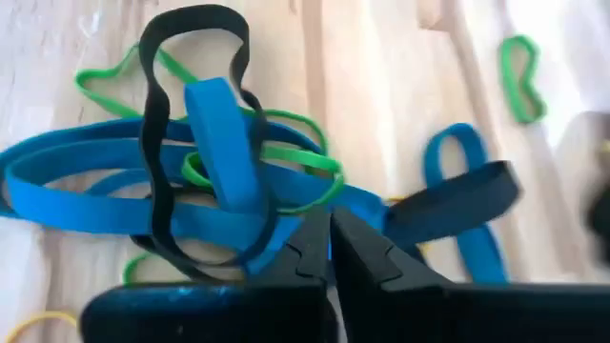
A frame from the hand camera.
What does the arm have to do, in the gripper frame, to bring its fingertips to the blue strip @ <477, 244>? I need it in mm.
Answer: right: 88, down: 44, forward: 53
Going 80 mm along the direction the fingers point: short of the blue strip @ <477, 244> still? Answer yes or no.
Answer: No
